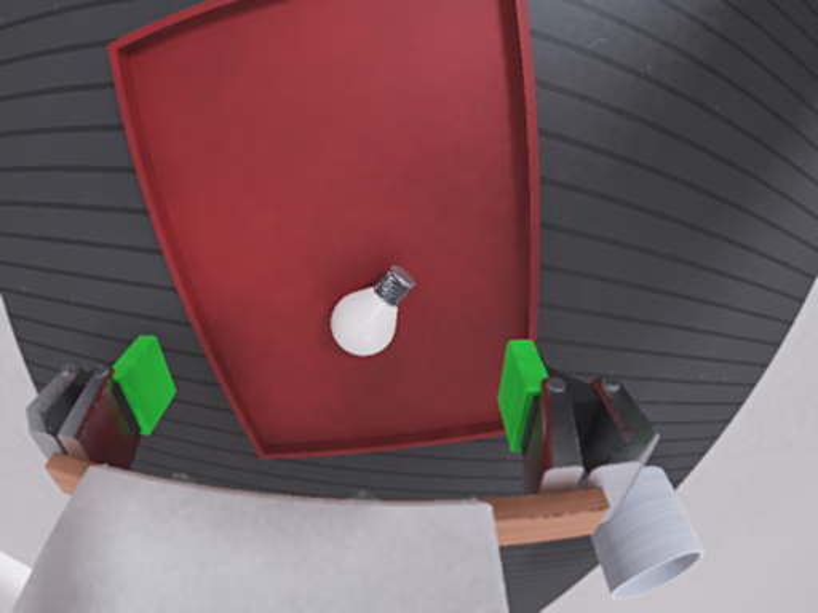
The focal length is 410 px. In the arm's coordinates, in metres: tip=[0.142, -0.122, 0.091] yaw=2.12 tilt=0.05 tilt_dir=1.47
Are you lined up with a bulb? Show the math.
Bulb: at (371, 313)
Where the gripper would land: (342, 273)
Offset right in the image ≈ 0.012 m
Offset up in the image ≈ -0.006 m
Image right, in the arm's axes = (cos(yaw), sin(yaw)) = (cos(2.12), sin(2.12)) = (-0.522, 0.853)
Image up, in the arm's axes = (-sin(yaw), cos(yaw)) = (-0.853, -0.522)
Move = offset right × image right + offset up × image up = 0.012 × (-0.522, 0.853) + (-0.006) × (-0.853, -0.522) = (-0.001, 0.013) m
Target = tip + move = (0.142, -0.122) + (-0.001, 0.013) = (0.141, -0.109) m
Length of the move = √((-0.001)² + 0.013²) = 0.013 m
Lined up (within 0.02 m)? 0.013 < 0.02, so yes
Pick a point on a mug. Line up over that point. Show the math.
Mug: at (646, 538)
Where the gripper would land: (342, 273)
Offset right in the image ≈ 0.191 m
Offset up in the image ≈ -0.175 m
Image right, in the arm's axes = (cos(yaw), sin(yaw)) = (cos(2.12), sin(2.12)) = (-0.522, 0.853)
Image up, in the arm's axes = (-sin(yaw), cos(yaw)) = (-0.853, -0.522)
Move = offset right × image right + offset up × image up = 0.191 × (-0.522, 0.853) + (-0.175) × (-0.853, -0.522) = (0.050, 0.254) m
Target = tip + move = (0.142, -0.122) + (0.050, 0.254) = (0.192, 0.132) m
Length of the move = √(0.050² + 0.254²) = 0.259 m
Already lined up (within 0.02 m)? 0.259 ≥ 0.02, so no
